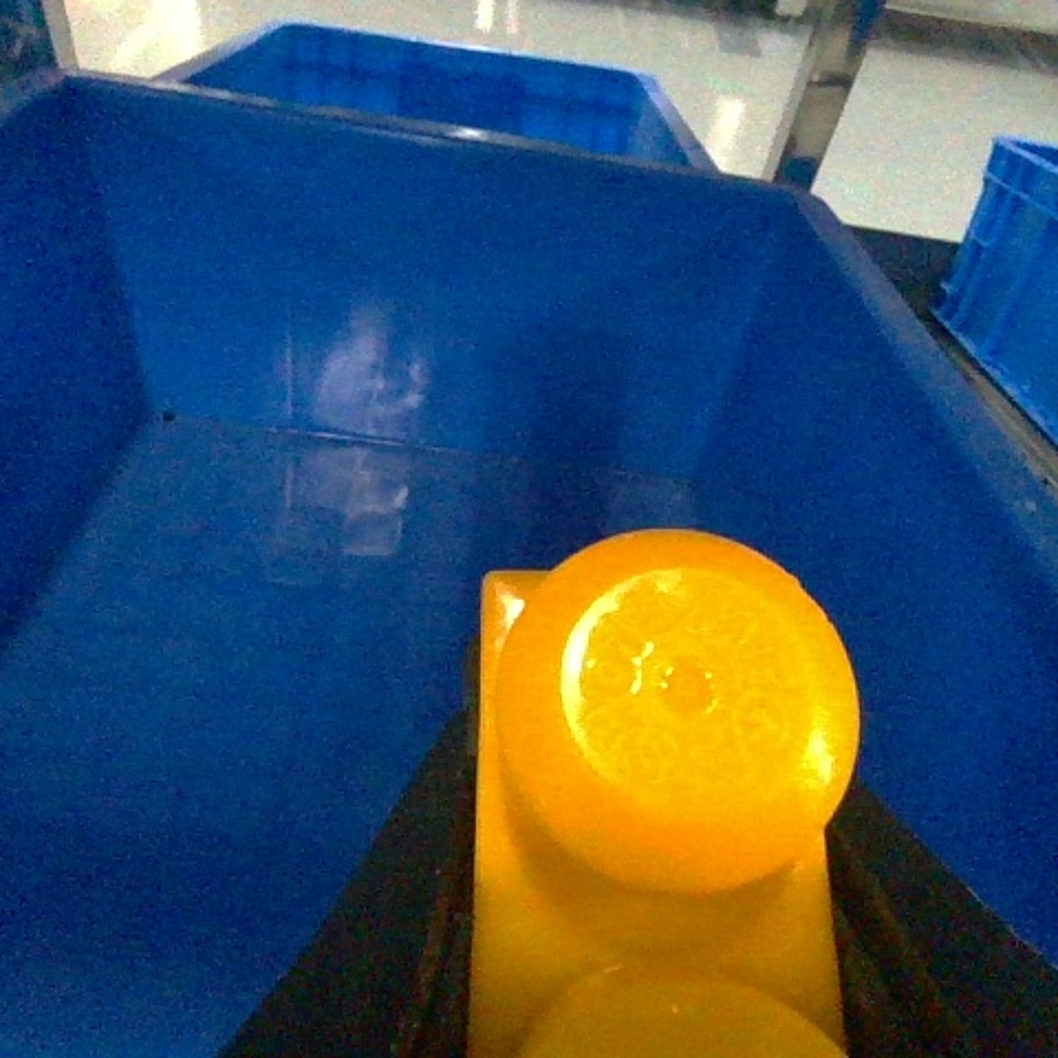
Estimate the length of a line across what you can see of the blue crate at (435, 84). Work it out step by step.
Physical span ~ 33.2 cm
Edge pixels: (214, 50), (685, 123)
Span in pixels = sqrt((685 - 214)**2 + (123 - 50)**2) = 477 px
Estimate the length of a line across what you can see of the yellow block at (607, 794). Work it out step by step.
Physical span ~ 2.9 cm
Edge pixels: (478, 791), (837, 801)
Span in pixels = sqrt((837 - 478)**2 + (801 - 791)**2) = 359 px
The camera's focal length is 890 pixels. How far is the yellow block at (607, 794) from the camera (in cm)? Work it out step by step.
Depth = focal length * physical span / span in pixels = 890 * 2.9 / 359 = 7.2 cm
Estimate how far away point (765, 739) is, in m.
0.066
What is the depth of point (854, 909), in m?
0.071
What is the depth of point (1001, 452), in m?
0.252
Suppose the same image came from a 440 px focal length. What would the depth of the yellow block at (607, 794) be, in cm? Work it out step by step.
Depth = focal length * physical span / span in pixels = 440 * 2.9 / 359 = 3.6 cm
